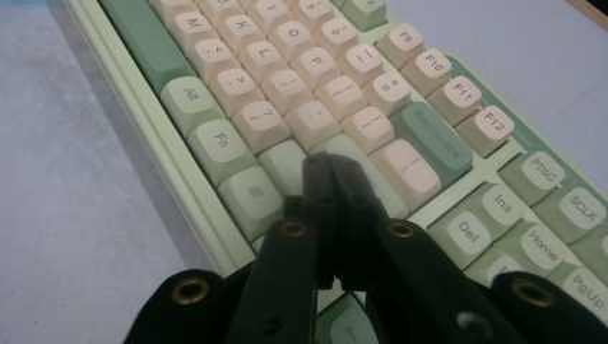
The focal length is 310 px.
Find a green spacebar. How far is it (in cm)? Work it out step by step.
Location: (164, 63)
Edge pixels: (129, 48), (163, 27)
Span in pixels = sqrt((163 - 129)^2 + (48 - 27)^2) = 40 px
Real span: about 1.7 cm
Distance = focal length * real span / span in pixels = 310 * 1.7 / 40 = 13.2 cm
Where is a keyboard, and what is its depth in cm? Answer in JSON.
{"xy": [260, 82], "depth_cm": 13.1}
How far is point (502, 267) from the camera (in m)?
0.107
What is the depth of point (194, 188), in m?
0.109
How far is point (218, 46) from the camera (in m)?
0.132
